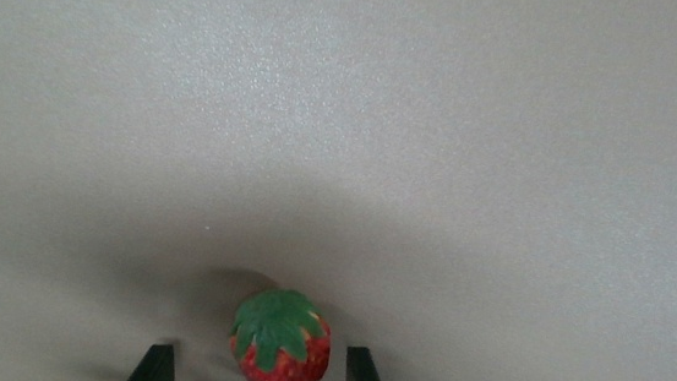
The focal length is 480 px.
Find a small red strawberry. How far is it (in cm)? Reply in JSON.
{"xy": [280, 337], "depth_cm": 14.0}
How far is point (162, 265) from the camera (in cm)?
15.9
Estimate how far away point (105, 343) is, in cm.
16.0
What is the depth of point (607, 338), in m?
0.168
